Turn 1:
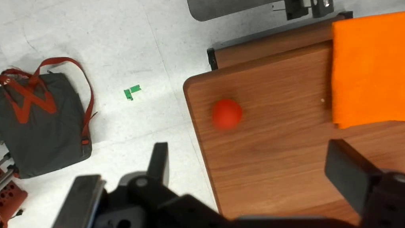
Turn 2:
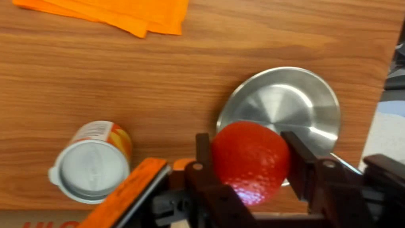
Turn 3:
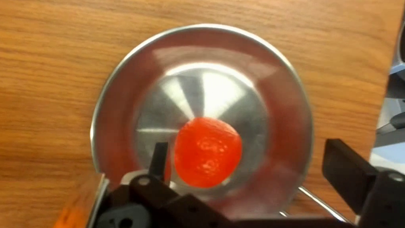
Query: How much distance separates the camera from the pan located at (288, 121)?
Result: 20.9 centimetres.
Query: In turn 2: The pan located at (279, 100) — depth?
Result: 33.6 centimetres.
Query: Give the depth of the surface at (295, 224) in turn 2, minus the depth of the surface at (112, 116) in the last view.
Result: -10.0 centimetres.
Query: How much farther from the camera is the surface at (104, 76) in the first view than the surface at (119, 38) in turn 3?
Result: 93.6 centimetres.
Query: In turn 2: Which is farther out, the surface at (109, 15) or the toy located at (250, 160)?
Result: The surface at (109, 15).
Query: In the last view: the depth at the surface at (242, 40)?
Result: 18.9 centimetres.
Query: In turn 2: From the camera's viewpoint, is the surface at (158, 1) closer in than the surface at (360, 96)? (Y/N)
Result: Y.
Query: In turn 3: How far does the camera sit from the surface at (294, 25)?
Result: 21.4 centimetres.
